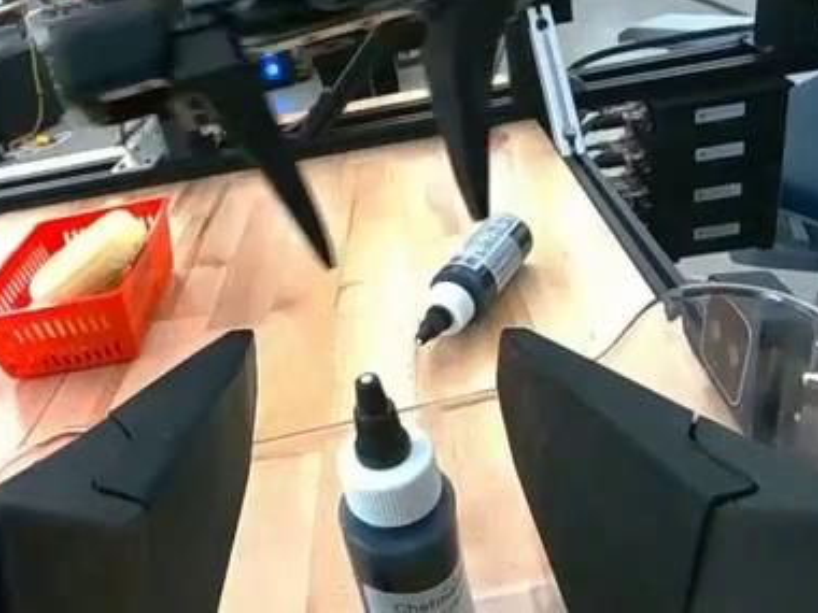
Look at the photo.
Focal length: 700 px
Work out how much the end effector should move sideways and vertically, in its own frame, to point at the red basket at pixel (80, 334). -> In gripper coordinates, pointing the fingers straight at the red basket at pixel (80, 334) calls for a shift of 16 centimetres left and 15 centimetres down.
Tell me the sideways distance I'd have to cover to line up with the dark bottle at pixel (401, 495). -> 1 centimetre right to line up with the dark bottle at pixel (401, 495).
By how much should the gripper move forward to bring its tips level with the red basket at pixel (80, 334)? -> Roughly 29 centimetres.
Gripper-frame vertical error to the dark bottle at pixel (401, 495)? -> The up/down offset of the dark bottle at pixel (401, 495) from the tool axis, in the gripper's own frame, is 6 centimetres down.
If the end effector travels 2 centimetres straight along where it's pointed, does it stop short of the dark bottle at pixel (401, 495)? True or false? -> true
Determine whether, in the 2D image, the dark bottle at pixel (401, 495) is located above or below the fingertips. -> In the 2D image, the dark bottle at pixel (401, 495) is below the fingertips.
